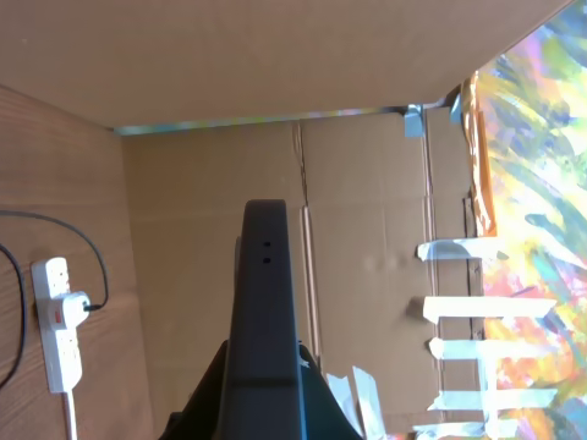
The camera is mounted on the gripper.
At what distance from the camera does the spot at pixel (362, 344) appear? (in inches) 39.5 inches
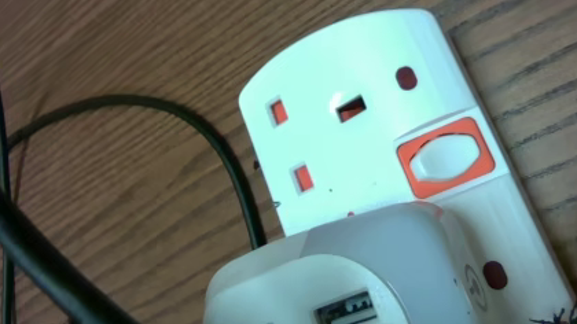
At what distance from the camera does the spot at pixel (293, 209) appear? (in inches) 5.2 inches
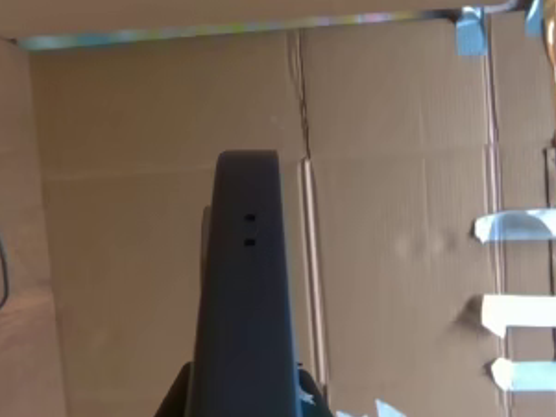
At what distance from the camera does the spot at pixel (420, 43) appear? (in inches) 37.7 inches
